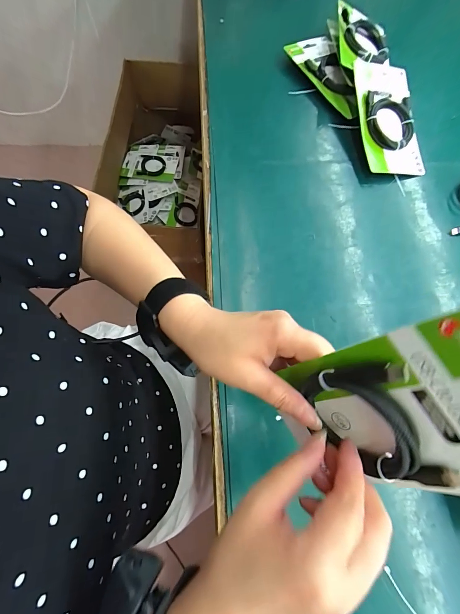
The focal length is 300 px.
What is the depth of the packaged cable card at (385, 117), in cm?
46.1
